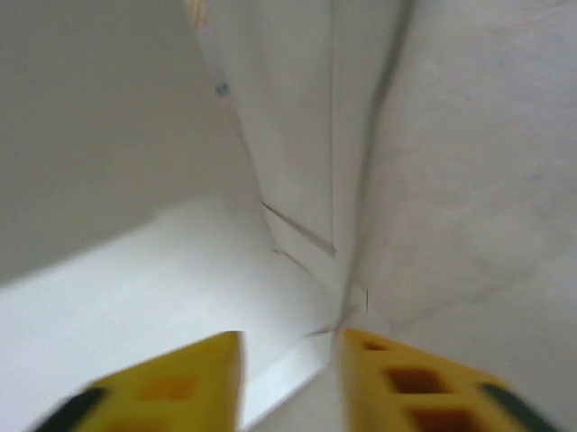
is the camera less than 0.1 m away from point (236,377)
Return a boolean.
Answer: True
Which is nearer to us in this shot, point (362,165) or point (198,34)?
Answer: point (362,165)
Give the 3D distance separating point (236,377) and point (569,310). (Unit: metres) A rough figure will do. Number only.
Answer: 0.28
What's the depth of point (443,21) in this frame (metres)? A rough figure will do. Number only.
Answer: 0.38
I want the one farther from the camera, point (569,310) or point (285,316).
Answer: point (285,316)
Along the viewing direction, how far away is point (520,346) (metres)? A rough figure will do. Number only.
Answer: 0.26
